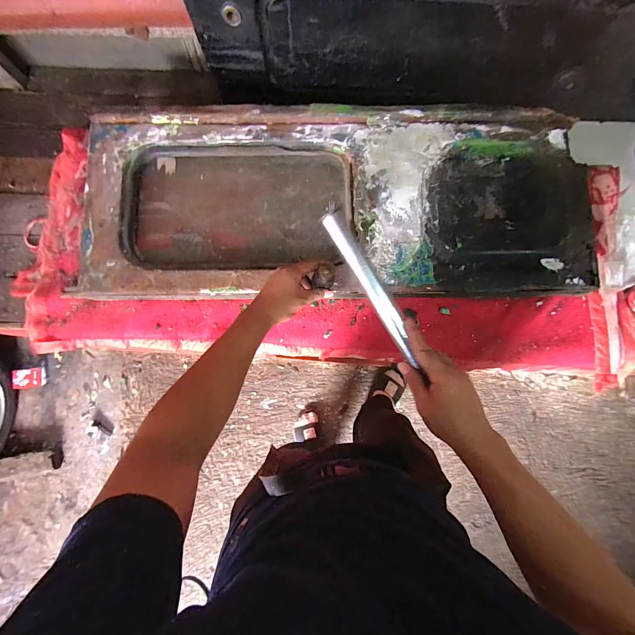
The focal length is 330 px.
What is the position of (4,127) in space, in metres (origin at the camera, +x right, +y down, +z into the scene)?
(-0.692, -0.419, 0.728)

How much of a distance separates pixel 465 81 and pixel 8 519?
6.952 feet

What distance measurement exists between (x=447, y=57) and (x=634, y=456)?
1.54 metres

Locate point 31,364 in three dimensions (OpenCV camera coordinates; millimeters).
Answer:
(-1202, 196, 1383)

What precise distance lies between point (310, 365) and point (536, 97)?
3.399 ft

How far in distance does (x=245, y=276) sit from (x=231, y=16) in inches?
17.08

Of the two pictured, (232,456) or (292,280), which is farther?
(232,456)

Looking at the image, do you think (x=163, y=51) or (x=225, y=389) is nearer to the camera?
(x=225, y=389)

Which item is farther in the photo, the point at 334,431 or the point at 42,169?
the point at 334,431

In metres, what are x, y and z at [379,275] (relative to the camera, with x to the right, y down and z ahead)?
(0.118, -0.080, 0.633)

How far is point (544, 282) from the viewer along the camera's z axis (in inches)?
24.88

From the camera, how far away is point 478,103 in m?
0.68

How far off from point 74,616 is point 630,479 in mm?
1720

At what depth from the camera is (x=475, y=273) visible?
2.090 ft

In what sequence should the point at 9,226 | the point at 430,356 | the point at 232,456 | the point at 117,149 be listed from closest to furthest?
1. the point at 430,356
2. the point at 117,149
3. the point at 9,226
4. the point at 232,456

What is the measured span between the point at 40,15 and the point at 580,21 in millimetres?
961

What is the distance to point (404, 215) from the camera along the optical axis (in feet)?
2.14

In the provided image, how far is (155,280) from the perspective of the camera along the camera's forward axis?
62.7 centimetres

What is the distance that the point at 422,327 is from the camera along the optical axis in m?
0.69

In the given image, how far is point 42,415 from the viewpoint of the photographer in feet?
4.50

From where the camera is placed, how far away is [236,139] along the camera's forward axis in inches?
26.28

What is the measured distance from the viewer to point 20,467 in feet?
4.27

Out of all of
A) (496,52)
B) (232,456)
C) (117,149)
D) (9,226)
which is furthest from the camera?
(232,456)
